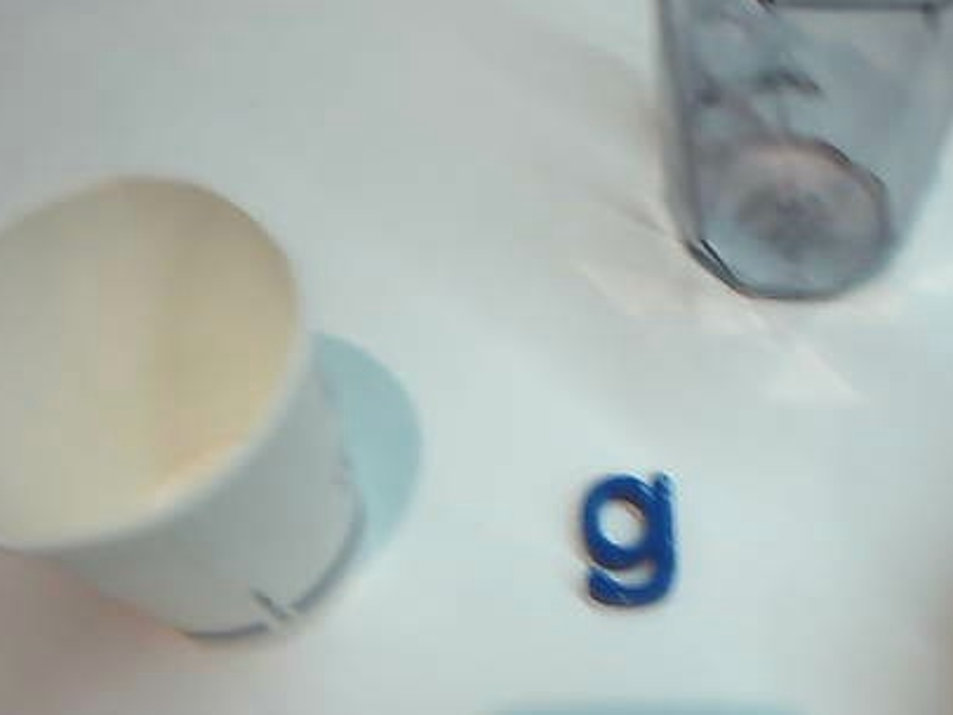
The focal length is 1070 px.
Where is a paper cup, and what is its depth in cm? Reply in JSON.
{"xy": [111, 410], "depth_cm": 23.4}
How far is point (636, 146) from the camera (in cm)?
32.2
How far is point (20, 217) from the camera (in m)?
0.198
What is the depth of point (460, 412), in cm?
27.6
